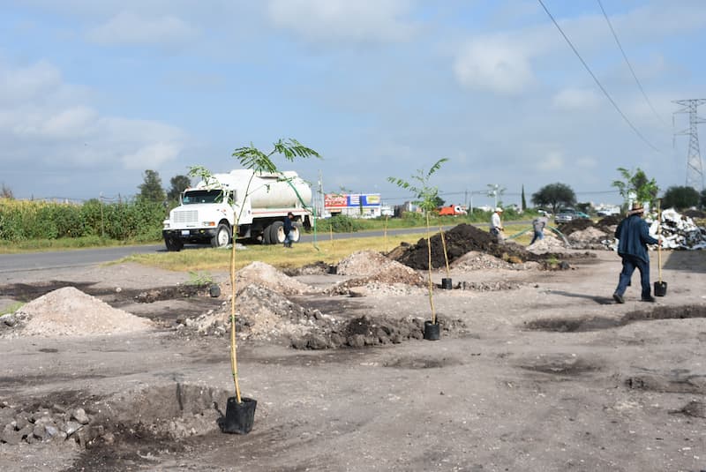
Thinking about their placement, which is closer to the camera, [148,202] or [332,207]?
[148,202]

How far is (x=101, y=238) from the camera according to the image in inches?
1491

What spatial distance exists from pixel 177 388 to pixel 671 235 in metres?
29.6

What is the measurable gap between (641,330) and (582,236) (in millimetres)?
27366

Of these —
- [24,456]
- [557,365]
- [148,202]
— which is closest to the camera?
[24,456]

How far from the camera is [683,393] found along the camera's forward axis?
7.43 m

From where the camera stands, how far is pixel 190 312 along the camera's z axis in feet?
45.2

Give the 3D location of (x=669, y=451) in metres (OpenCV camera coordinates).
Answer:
(2.49, 1.69, 5.67)

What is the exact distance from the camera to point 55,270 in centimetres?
2228

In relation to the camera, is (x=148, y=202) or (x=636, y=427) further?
(x=148, y=202)

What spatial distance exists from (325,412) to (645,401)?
3.17 m

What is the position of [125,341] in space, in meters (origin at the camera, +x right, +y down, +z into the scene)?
(-3.33, 1.55, 10.59)

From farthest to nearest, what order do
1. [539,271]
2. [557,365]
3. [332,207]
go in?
[332,207], [539,271], [557,365]

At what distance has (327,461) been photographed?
5617mm

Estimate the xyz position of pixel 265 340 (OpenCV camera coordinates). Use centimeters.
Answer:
(-128, 154, 1055)

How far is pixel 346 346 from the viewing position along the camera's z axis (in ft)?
33.9

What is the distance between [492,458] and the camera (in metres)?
5.56

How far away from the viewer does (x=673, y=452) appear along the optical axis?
5645 mm

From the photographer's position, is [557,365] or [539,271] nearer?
[557,365]

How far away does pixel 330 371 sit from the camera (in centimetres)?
866

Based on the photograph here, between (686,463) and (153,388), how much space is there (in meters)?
4.78

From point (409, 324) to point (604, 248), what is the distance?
24381 millimetres

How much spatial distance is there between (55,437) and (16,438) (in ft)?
0.97
